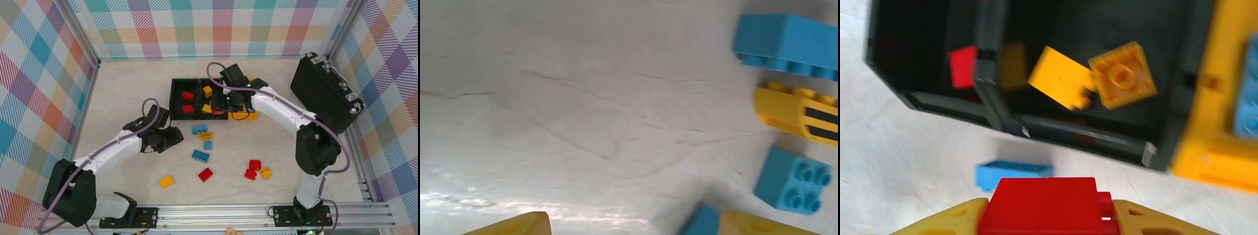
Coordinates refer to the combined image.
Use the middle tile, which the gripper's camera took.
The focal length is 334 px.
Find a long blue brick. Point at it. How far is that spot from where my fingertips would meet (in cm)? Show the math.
Where the fingertips would meet: pixel (634, 229), depth ≈ 9.3 cm
Long blue brick: pixel (804, 48), depth ≈ 14.6 cm
Ahead = object depth - fingertip depth = 14.6 - 9.3 = 5.3 cm
Right of the fingertips ≈ 7.6 cm
Down from the fingertips ≈ -6.0 cm
Total distance = sqrt(ahead^2 + right^2 + down^2) = sqrt(5.3^2 + 7.6^2 + (-6.0)^2) = 11.0 cm
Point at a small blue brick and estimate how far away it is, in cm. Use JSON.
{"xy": [793, 181], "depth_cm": 18.0}
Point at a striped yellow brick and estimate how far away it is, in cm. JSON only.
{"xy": [816, 117], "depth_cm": 15.8}
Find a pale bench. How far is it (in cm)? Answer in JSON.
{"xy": [534, 26], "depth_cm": 13.1}
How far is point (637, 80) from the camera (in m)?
0.153
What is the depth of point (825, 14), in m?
0.189
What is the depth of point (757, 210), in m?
0.202
